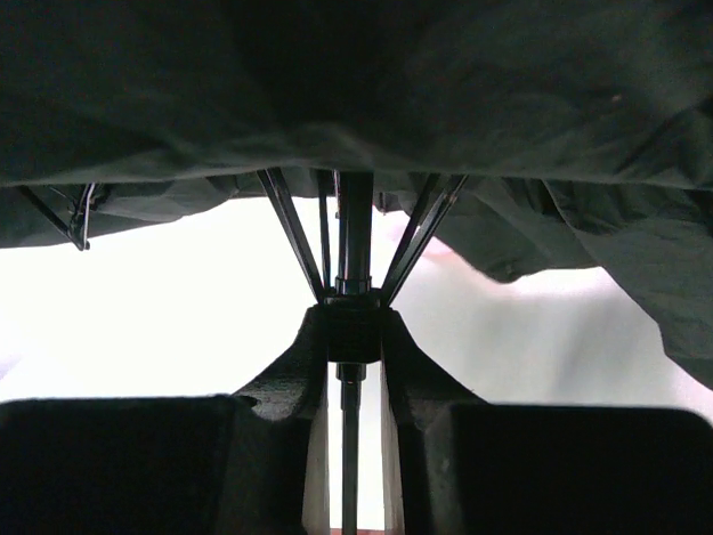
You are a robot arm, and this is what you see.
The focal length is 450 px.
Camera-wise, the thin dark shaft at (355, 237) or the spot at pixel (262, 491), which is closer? the spot at pixel (262, 491)
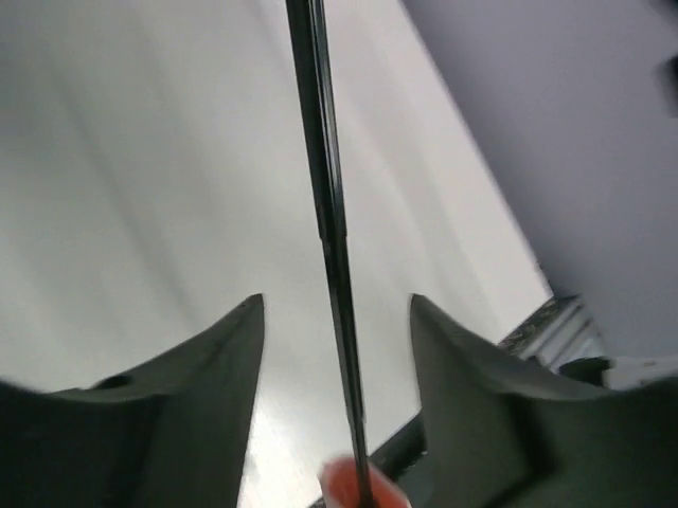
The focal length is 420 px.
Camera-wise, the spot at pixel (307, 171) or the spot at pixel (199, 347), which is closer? the spot at pixel (199, 347)
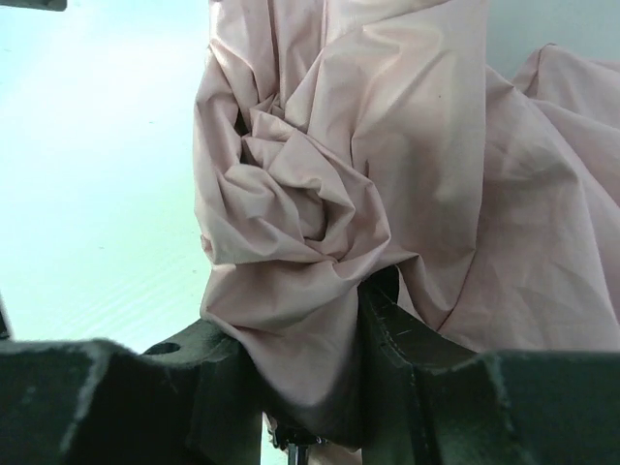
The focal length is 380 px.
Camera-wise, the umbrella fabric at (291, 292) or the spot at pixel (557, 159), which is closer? the umbrella fabric at (291, 292)
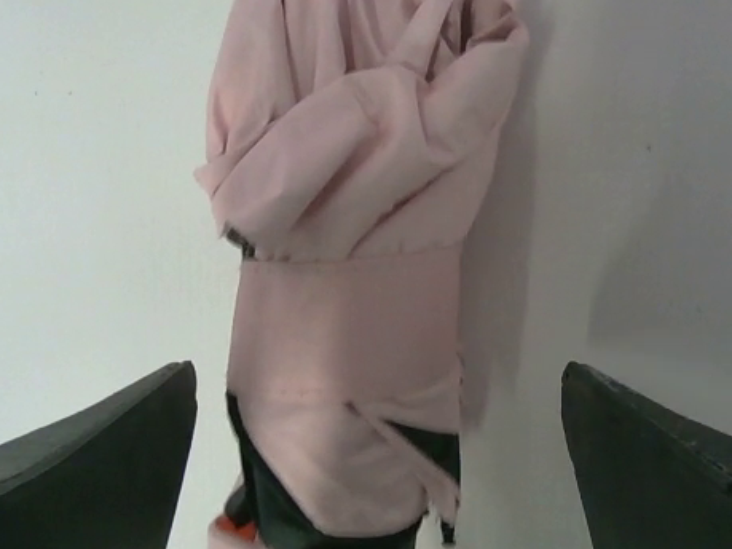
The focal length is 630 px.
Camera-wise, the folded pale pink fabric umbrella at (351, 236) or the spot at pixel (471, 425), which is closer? the folded pale pink fabric umbrella at (351, 236)
